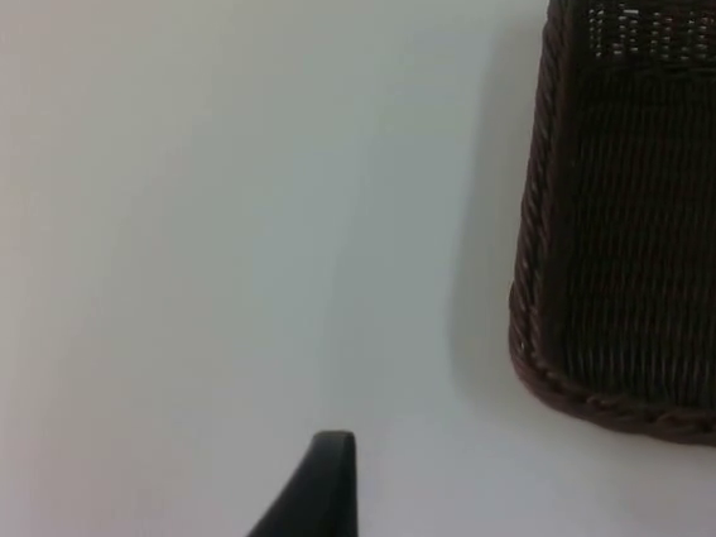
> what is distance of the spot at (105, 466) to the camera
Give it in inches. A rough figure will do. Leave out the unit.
16
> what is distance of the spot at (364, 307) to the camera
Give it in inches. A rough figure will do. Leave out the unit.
18
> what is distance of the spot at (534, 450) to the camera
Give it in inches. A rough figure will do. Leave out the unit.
16
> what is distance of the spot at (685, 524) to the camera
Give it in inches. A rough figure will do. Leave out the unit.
15
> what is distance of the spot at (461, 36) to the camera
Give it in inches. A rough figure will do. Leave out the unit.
22
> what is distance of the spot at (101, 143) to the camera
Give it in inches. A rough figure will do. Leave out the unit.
20
